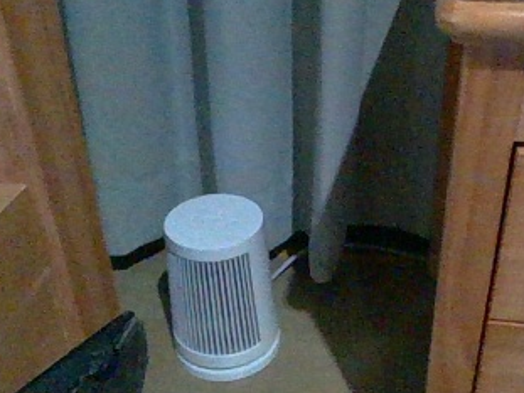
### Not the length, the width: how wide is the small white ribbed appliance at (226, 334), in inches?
Around 4.6 inches, I'd say.

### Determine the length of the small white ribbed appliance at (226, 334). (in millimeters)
It's 221 millimeters long.

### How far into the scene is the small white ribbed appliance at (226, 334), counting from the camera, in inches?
Around 31.2 inches.

